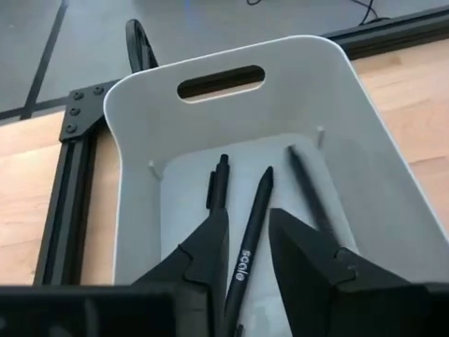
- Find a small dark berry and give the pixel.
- Not in the image.
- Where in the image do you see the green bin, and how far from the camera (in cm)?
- Green bin not visible.
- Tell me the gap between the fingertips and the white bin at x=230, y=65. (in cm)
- Around 11.4 cm.
